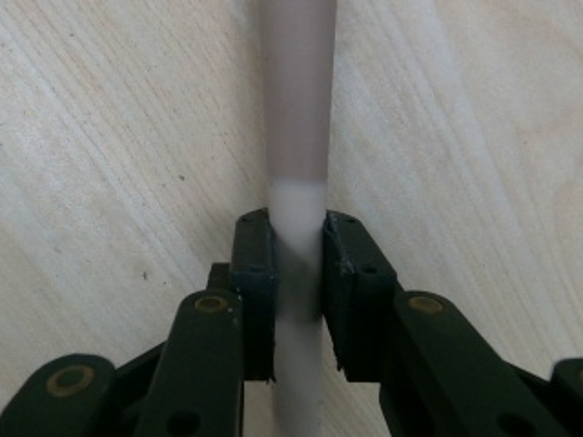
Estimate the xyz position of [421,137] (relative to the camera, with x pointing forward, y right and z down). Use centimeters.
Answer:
(11.5, 3.6, -2.3)

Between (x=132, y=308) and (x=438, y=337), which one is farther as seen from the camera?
(x=132, y=308)

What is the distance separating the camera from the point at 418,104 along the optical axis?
113 mm

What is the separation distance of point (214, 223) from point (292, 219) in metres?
0.033

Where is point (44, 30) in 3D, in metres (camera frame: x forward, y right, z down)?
(0.094, -0.062, -0.047)

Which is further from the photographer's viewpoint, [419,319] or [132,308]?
[132,308]

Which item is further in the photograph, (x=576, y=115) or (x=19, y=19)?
(x=576, y=115)

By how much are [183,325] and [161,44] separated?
7.4 centimetres

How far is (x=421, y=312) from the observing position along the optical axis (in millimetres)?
70

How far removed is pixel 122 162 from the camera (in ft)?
0.335

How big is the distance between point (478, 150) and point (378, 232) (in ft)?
0.122

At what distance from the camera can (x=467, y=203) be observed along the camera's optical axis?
0.120 m

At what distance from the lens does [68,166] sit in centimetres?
10.0

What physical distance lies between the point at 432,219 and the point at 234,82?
2.70 inches

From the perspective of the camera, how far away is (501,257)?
0.125 meters

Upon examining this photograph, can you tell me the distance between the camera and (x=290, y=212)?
8.3 cm

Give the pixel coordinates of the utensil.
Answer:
(297,164)

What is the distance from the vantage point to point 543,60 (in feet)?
0.384
